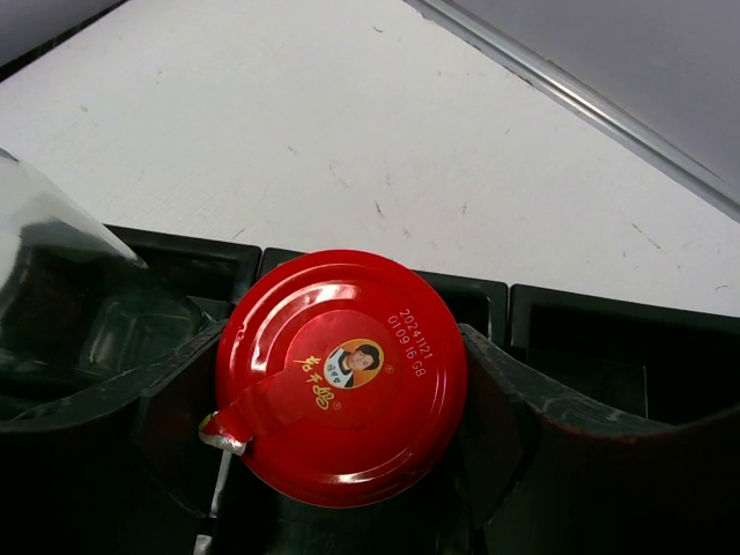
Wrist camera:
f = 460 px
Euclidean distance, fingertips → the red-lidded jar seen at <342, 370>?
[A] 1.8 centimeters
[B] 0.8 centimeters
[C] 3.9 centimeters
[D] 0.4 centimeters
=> C
